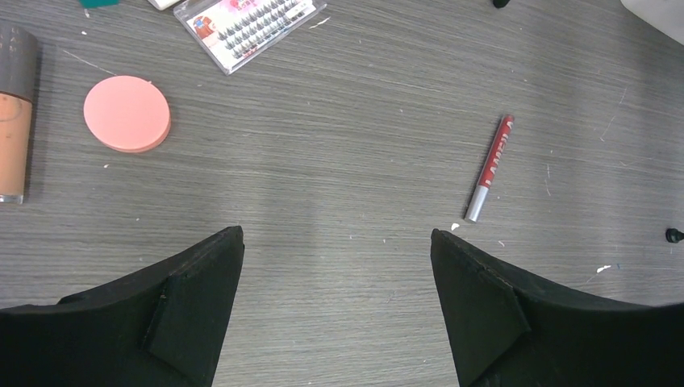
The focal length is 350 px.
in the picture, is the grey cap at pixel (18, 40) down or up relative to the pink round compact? up
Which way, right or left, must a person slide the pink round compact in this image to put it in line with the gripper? right
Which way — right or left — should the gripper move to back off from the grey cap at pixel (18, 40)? right
